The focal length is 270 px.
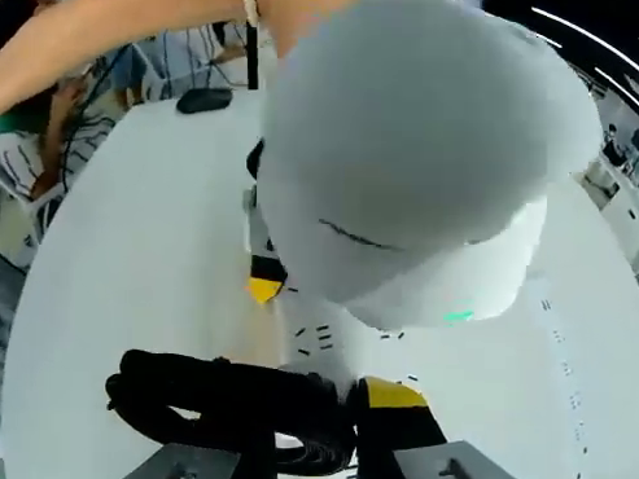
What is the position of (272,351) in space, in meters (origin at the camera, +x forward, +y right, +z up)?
(0.183, -0.034, -0.080)

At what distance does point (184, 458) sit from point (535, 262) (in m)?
0.400

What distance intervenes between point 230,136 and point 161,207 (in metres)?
0.151

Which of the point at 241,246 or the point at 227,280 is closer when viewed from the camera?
the point at 227,280

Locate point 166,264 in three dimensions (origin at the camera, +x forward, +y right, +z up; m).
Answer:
(0.215, -0.135, -0.020)

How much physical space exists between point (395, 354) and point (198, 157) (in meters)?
0.313

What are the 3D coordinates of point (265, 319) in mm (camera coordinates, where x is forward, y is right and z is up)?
(198, -41, -60)

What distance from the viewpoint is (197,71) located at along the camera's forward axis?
865mm

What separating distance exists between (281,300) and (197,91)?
41.9cm

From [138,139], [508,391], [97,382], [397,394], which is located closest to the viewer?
[397,394]

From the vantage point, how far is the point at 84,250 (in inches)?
8.27

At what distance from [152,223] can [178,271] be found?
72 mm

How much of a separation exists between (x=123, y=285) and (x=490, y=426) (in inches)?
13.45

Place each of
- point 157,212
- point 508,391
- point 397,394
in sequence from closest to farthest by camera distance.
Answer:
point 397,394
point 508,391
point 157,212

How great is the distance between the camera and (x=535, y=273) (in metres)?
0.268

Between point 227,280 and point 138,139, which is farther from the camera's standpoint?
point 138,139

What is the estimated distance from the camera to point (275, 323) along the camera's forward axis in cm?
19.7

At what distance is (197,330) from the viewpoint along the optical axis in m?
0.184

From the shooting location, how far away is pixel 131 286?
7.73 inches

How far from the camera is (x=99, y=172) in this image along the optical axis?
0.288m

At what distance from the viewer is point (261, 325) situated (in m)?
0.194

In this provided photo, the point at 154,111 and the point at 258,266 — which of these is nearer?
the point at 258,266

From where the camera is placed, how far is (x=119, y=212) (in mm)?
246
